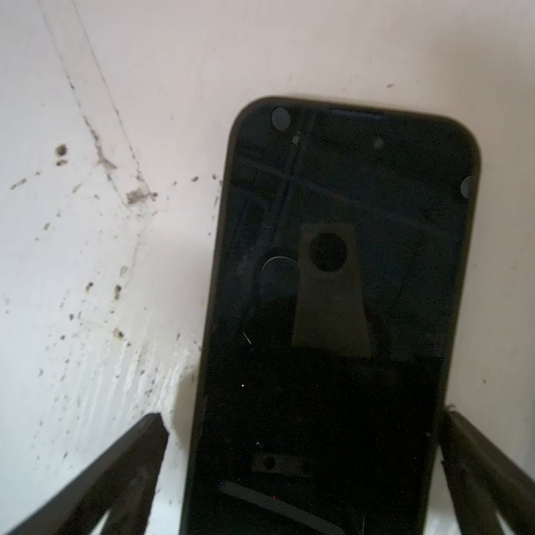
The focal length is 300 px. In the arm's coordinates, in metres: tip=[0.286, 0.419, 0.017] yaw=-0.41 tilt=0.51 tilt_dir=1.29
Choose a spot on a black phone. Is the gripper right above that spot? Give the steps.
Black phone: pixel (329, 301)
Spot straight below the gripper: (298, 427)
Offset right in the image ≈ 0.010 m
Offset up in the image ≈ 0.038 m
Image right, in the arm's axes = (cos(yaw), sin(yaw)) = (cos(-0.41), sin(-0.41)) = (0.917, -0.399)
Image up, in the arm's axes = (-sin(yaw), cos(yaw)) = (0.399, 0.917)
Move = offset right · image right + offset up · image up = 0.010 · (0.917, -0.399) + 0.038 · (0.399, 0.917) = (0.024, 0.031) m
New position = tip + move = (0.286, 0.419) + (0.024, 0.031) = (0.310, 0.450) m
Distance to move = √(0.024² + 0.031²) = 0.039 m
Lined up (within 0.02 m)? 0.039 ≥ 0.02, so no
